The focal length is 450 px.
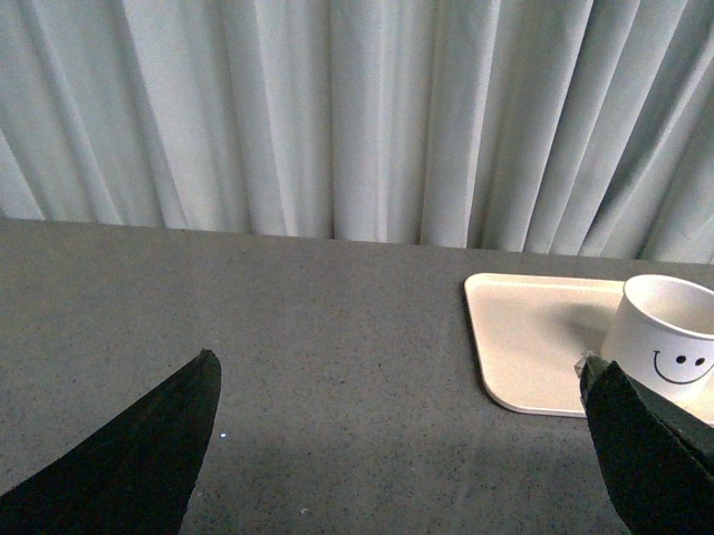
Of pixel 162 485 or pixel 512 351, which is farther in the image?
pixel 512 351

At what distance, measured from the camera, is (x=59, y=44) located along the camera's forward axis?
21.63 inches

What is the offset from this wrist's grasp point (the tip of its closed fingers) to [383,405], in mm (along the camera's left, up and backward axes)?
(-15, -96, -297)

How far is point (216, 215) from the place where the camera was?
0.71m

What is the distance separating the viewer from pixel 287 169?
0.64 meters

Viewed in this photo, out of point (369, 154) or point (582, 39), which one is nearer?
point (582, 39)

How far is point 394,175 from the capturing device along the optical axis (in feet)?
2.10

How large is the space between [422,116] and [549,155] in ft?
0.57

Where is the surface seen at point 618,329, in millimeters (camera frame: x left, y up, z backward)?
(-235, -50, -397)

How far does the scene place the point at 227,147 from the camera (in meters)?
0.64

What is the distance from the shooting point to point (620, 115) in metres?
0.53

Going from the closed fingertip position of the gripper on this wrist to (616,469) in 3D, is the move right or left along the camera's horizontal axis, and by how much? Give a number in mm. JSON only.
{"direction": "right", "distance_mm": 42}

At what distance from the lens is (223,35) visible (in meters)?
0.55

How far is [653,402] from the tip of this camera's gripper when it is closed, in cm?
5.0

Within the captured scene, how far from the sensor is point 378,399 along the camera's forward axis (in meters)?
0.40

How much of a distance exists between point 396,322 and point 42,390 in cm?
35.4

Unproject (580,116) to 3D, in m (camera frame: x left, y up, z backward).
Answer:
(-0.269, 0.190, -0.531)

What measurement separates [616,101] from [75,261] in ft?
2.41

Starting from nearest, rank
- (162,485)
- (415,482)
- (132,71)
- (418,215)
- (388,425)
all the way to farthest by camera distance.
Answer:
(162,485) < (415,482) < (388,425) < (132,71) < (418,215)

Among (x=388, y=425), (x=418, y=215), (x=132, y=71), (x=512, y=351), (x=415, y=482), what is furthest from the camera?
(x=418, y=215)

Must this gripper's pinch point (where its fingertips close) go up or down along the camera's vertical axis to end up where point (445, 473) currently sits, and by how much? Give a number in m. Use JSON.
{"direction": "down", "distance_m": 0.131}

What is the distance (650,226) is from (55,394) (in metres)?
0.77

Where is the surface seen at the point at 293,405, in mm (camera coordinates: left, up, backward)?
(56, -117, -397)

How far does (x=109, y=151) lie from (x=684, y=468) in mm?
737

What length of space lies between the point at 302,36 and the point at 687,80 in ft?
1.49

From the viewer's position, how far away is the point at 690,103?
0.53 meters

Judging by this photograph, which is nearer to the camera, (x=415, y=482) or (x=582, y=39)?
(x=415, y=482)
